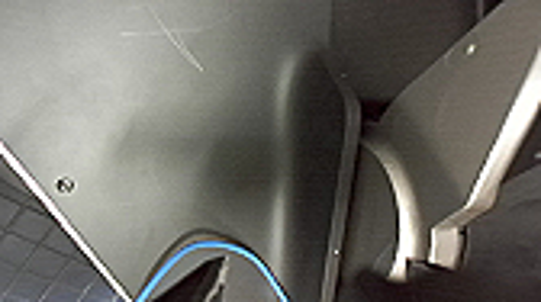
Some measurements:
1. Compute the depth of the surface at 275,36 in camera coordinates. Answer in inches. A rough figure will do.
8 in
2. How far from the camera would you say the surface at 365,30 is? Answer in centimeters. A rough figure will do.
26 cm
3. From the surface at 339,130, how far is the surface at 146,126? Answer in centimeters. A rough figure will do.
13 cm
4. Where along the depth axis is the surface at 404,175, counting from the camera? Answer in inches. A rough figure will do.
6 in
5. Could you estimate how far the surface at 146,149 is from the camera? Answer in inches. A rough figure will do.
8 in
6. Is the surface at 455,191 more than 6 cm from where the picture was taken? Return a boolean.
true
